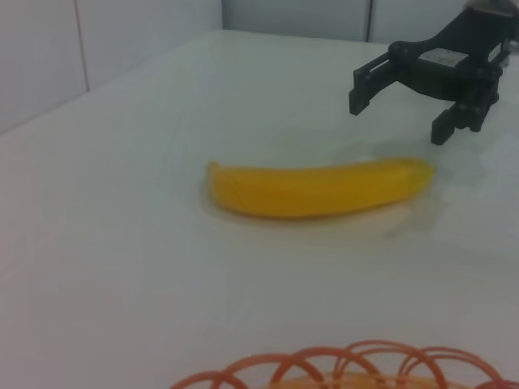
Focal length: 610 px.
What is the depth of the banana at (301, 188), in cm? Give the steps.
True span ≈ 17.6 cm
Endpoints: (209, 191), (427, 186)
Apparent span = √((427 − 209)² + (191 − 186)²) = 218 px
Distance = focal length × true span ÷ apparent span = 610 × 17.6 ÷ 218 = 49.2 cm
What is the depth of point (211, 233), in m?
0.45
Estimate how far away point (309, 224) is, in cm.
46.1
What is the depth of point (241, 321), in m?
0.36
